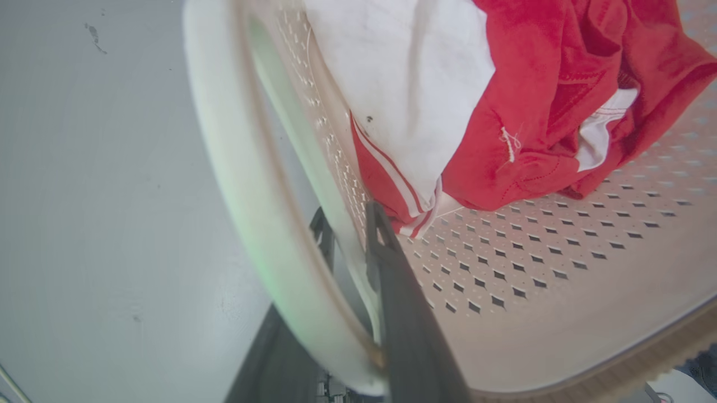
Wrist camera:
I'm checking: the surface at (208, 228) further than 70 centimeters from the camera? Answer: no
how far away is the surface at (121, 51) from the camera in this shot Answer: approximately 35.1 centimeters
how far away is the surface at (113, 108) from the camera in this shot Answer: approximately 35.8 centimeters
